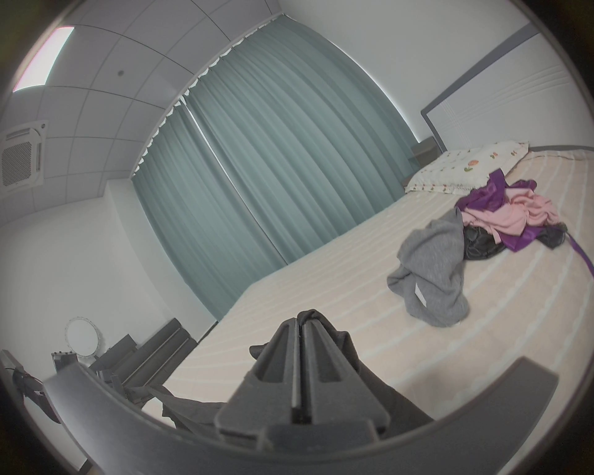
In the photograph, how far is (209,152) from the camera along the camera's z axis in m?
1.49

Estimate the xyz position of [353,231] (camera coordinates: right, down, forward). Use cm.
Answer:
(37.6, -3.9, 102.2)

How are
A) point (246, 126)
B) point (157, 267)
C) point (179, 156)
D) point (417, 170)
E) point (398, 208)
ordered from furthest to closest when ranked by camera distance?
point (157, 267), point (179, 156), point (246, 126), point (417, 170), point (398, 208)

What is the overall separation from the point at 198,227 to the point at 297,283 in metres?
1.59

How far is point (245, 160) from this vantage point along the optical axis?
1450 mm

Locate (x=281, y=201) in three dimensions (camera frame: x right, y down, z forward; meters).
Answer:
(-0.145, -0.345, 1.491)

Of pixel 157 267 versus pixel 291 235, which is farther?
pixel 157 267

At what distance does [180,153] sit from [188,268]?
60.81 inches

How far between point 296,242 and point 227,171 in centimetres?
102.8

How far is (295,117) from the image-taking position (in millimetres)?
1256

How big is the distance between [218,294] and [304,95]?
254.6 centimetres

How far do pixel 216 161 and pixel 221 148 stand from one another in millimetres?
151

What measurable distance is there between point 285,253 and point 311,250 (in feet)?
0.86

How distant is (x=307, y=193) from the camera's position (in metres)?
1.43

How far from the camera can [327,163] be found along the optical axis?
1321 millimetres

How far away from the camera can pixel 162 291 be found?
172.7 cm

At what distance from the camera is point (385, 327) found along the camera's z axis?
0.28 meters

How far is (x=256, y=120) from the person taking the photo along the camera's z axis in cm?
132.1

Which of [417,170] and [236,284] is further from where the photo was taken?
[236,284]

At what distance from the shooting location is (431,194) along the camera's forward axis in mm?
669

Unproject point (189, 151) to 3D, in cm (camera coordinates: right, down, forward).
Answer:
(-126.3, -101.8, 153.2)

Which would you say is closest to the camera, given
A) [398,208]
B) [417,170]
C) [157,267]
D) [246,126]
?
[398,208]

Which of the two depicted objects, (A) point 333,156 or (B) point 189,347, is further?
(B) point 189,347
